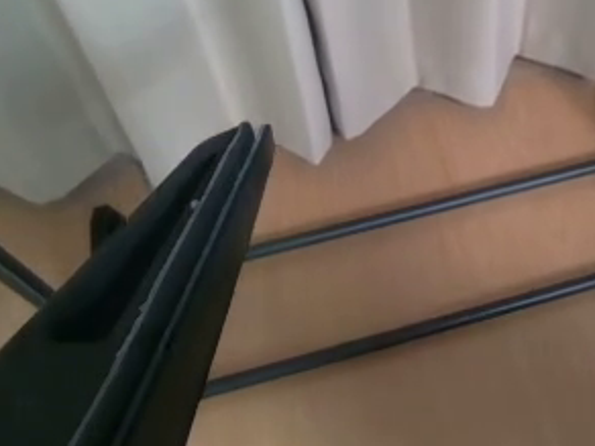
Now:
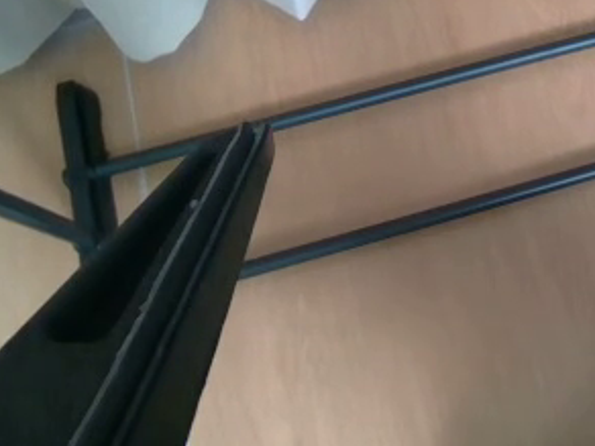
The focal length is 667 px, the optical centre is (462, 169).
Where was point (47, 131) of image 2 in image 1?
[79, 253]
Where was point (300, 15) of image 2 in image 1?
[315, 159]
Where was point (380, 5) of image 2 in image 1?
[383, 146]
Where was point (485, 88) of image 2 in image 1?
[476, 216]
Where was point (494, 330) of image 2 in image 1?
[486, 438]
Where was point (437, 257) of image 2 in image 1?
[432, 368]
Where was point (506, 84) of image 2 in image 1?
[494, 213]
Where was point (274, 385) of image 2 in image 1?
out of view
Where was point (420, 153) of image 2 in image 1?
[417, 273]
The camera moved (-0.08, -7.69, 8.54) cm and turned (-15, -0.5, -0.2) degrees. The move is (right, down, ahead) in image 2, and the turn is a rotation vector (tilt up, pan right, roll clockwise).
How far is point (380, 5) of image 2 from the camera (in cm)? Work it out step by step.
In image 1: (383, 146)
Lens distortion: small
Without the rotation = (383, 146) rotated by (15, 0.5, 0.2) degrees = (386, -35)
Parallax in y = -35 - 5 = -40 px
Pixels from centre = -35 - 169 = -204 px
Depth = (focal length · move down - pixels from centre · move ahead) / parallax = (667 · (-7.69) - (-204) · 8.54) / (-40) = (-5129.23 - (-1742.16)) / (-40) = -3387.07 / (-40) = 84.7 cm
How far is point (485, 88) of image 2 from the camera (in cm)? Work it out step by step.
In image 1: (476, 216)
Lens distortion: small
Without the rotation = (476, 216) rotated by (15, 0.5, 0.2) degrees = (482, 40)
Parallax in y = 40 - 88 = -48 px
Pixels from centre = 40 - 169 = -129 px
Depth = (focal length · move down - pixels from centre · move ahead) / parallax = (667 · (-7.69) - (-129) · 8.54) / (-48) = (-5129.23 - (-1101.66)) / (-48) = -4027.57 / (-48) = 83.9 cm
